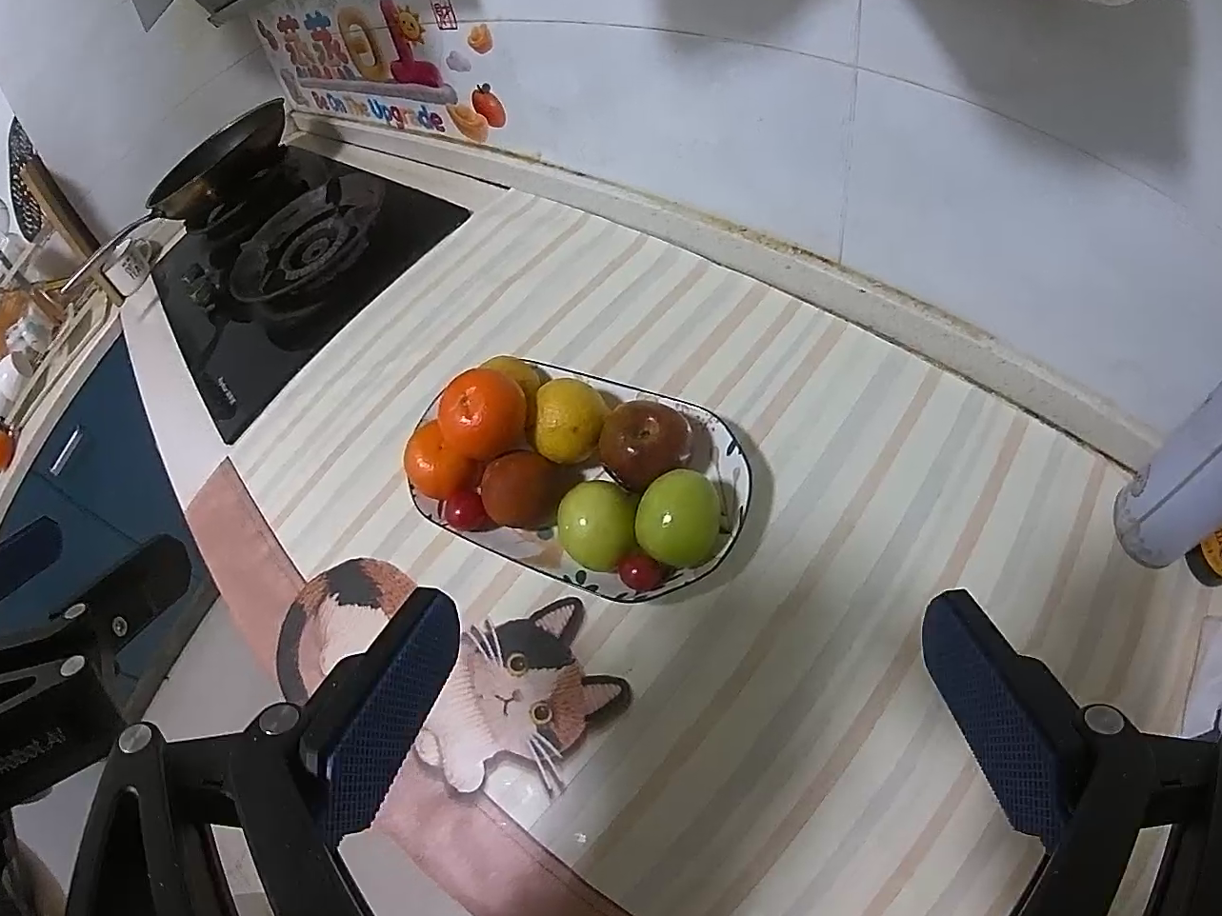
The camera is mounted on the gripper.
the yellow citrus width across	48 mm
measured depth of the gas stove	580 mm
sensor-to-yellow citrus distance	406 mm
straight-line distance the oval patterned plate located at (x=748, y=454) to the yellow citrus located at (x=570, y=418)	138 mm
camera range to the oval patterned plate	450 mm
